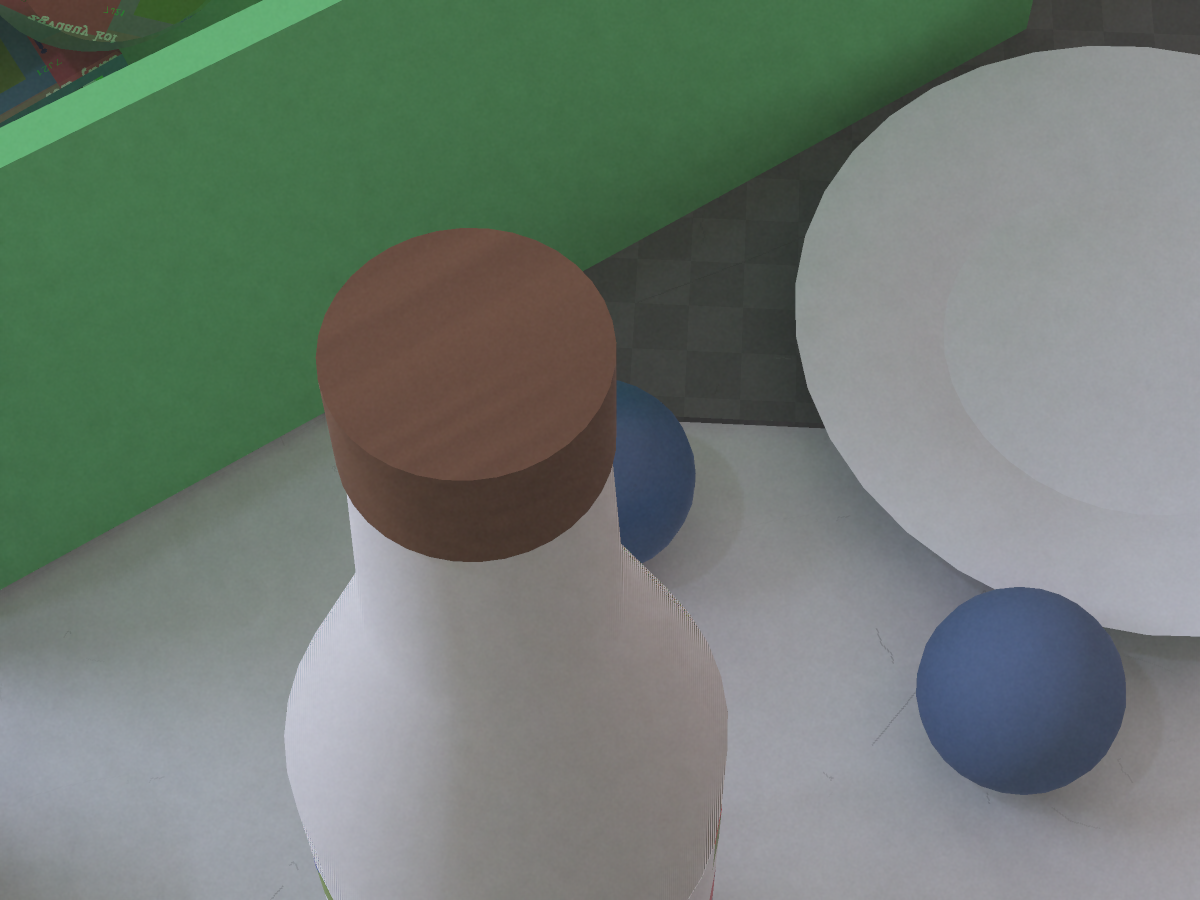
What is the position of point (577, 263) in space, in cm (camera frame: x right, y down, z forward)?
(-0.5, -4.2, 50.5)

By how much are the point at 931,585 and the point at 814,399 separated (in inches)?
1.80

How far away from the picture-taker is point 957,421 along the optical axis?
18.95 inches

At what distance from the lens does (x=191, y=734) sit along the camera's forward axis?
0.455 m

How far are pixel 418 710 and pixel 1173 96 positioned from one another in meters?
0.313

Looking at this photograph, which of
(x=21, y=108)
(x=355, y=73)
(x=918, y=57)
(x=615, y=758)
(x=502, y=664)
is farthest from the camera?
(x=918, y=57)

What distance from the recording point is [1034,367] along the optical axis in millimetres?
490

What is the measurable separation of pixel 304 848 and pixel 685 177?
0.170m

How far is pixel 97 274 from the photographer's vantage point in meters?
0.410

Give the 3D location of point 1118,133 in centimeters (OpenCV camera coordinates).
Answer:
(11.8, -7.2, 51.5)

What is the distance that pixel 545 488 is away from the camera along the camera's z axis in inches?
8.84

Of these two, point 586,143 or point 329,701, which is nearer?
point 329,701

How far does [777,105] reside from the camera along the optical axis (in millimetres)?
504

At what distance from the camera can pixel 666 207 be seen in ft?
1.670

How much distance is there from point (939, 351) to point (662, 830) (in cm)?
22.2

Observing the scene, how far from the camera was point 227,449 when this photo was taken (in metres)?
0.480

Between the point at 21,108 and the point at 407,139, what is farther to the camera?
the point at 21,108
